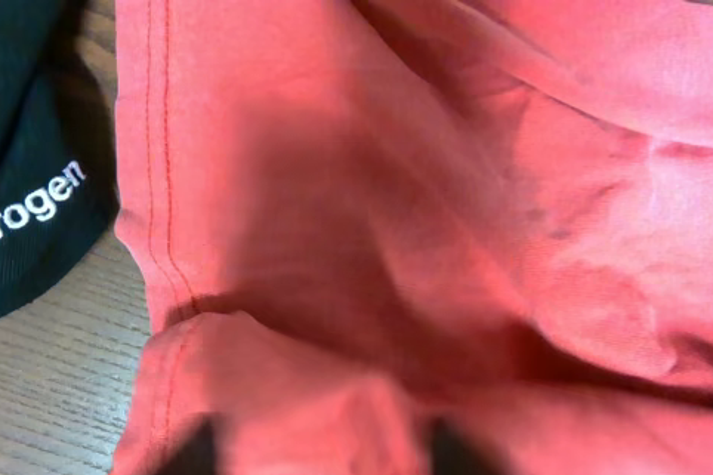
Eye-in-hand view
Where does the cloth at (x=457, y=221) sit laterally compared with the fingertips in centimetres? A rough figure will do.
5 centimeters right
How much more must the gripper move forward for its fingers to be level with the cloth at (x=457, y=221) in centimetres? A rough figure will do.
9 centimeters
